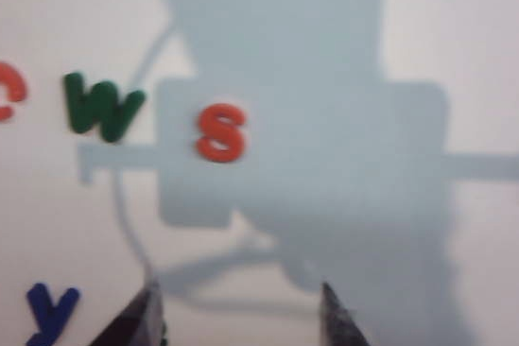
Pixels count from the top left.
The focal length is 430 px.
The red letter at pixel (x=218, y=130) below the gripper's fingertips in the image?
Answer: No
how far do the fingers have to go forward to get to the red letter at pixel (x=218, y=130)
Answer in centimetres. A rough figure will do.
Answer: 8 cm
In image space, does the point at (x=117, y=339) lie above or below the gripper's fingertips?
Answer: Below
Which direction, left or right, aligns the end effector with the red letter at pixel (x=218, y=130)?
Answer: Left
